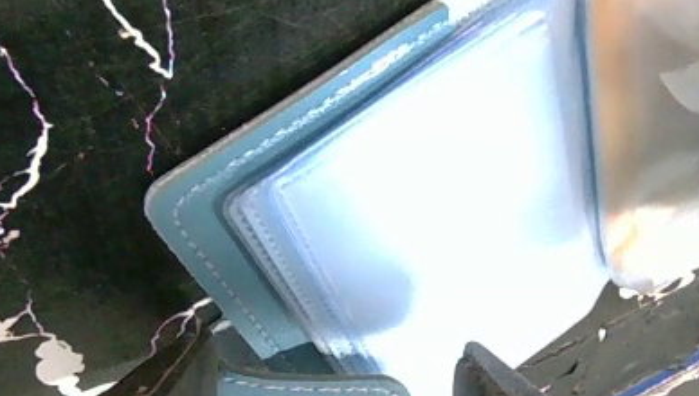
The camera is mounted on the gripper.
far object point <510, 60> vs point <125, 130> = Point <510, 60>
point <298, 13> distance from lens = 11.8 cm
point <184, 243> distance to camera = 12.7 cm
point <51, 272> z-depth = 12.5 cm
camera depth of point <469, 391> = 12.1 cm
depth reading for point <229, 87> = 12.0 cm
